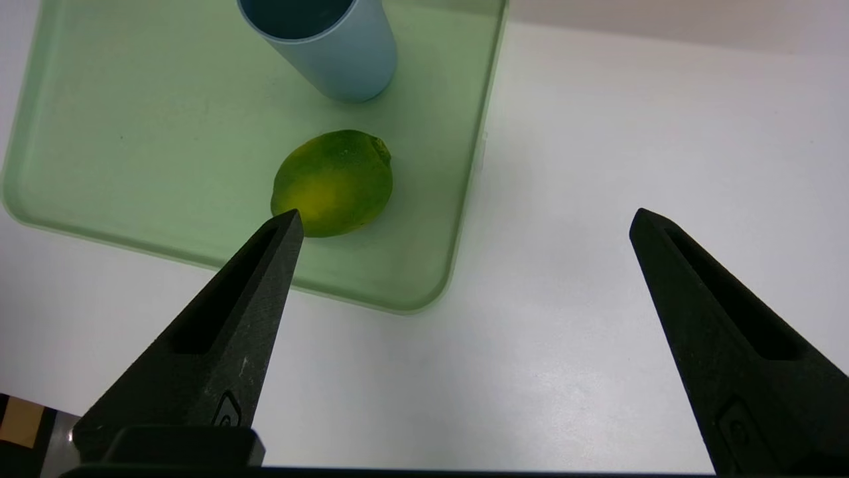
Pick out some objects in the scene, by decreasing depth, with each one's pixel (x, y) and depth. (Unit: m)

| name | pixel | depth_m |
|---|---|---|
| green tray | [164, 128] | 0.347 |
| blue cup | [346, 50] | 0.245 |

